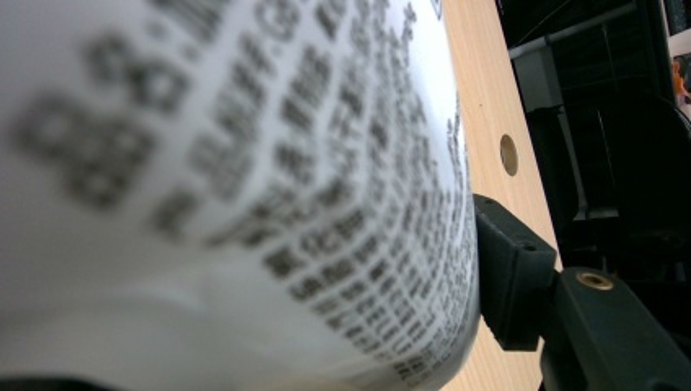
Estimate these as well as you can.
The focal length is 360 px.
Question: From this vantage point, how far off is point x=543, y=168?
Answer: Roughly 1093 mm

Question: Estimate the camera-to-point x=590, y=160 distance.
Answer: Roughly 1111 mm

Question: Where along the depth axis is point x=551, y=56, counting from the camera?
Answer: Roughly 1384 mm

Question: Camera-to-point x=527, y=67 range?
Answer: Roughly 1457 mm

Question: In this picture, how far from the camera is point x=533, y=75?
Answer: Roughly 1445 mm

